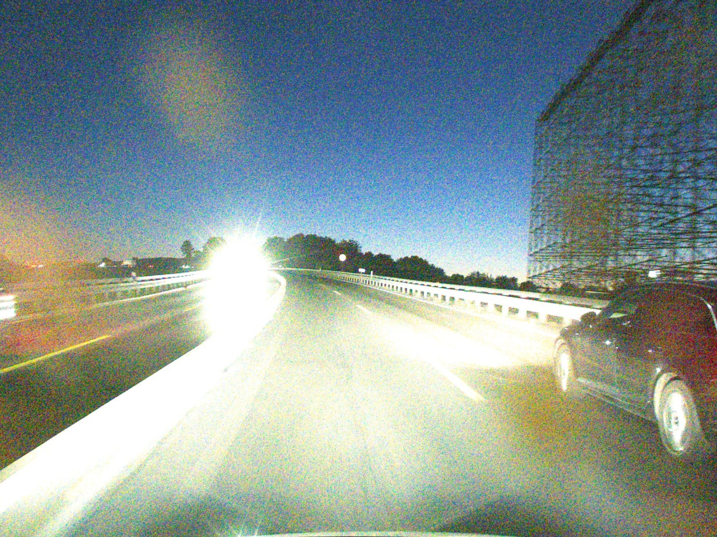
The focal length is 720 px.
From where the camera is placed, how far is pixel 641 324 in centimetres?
708

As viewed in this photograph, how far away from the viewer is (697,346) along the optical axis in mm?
5849

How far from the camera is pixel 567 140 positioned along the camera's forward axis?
54467 millimetres

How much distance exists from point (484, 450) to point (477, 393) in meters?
2.86

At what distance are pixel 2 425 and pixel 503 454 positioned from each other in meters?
4.70

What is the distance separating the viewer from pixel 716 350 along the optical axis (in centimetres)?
560

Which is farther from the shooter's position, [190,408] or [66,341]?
[66,341]

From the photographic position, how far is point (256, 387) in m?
9.20

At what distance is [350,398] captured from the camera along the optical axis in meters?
8.52

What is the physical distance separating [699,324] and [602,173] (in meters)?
48.5

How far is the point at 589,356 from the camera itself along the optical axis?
8.20m

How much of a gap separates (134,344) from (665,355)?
10495 millimetres

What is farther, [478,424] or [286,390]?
[286,390]

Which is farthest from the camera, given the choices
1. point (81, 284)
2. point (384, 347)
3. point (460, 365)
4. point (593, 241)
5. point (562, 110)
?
point (562, 110)

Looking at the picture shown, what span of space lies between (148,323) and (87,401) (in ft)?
37.7

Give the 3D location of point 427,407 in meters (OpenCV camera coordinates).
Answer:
(0.78, 1.49, 8.13)

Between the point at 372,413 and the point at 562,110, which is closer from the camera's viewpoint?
the point at 372,413

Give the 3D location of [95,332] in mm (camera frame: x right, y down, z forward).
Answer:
(-6072, 1407, 16657)

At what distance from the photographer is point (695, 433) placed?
5.88 m

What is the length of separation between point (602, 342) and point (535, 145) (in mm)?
62513

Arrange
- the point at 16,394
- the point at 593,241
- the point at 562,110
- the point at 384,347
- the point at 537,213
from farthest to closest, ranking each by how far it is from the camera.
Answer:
the point at 537,213 → the point at 562,110 → the point at 593,241 → the point at 384,347 → the point at 16,394

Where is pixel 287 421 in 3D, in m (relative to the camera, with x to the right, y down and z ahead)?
(-0.71, 1.46, 7.27)

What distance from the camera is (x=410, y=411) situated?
7842mm
